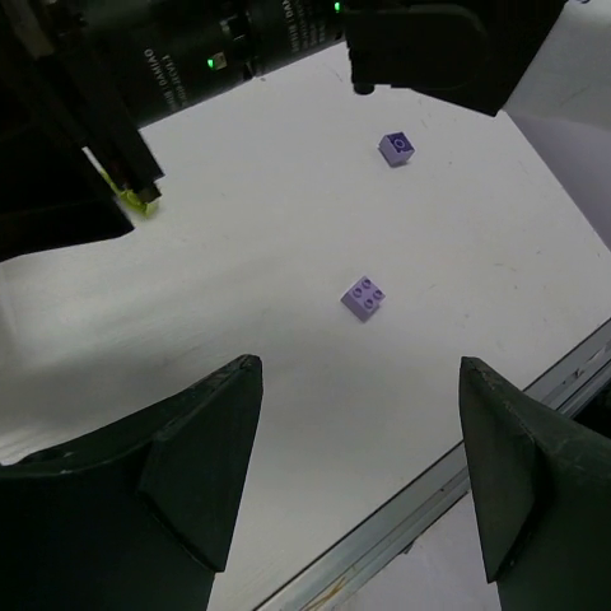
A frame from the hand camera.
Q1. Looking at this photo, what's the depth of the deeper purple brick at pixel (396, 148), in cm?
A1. 62.5 centimetres

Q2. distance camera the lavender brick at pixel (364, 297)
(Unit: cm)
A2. 51.1 centimetres

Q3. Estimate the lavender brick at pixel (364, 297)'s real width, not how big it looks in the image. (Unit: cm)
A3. 3.6 centimetres

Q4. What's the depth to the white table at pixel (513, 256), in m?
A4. 0.666 metres

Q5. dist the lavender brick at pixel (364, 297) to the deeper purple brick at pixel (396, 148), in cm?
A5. 22.5 centimetres

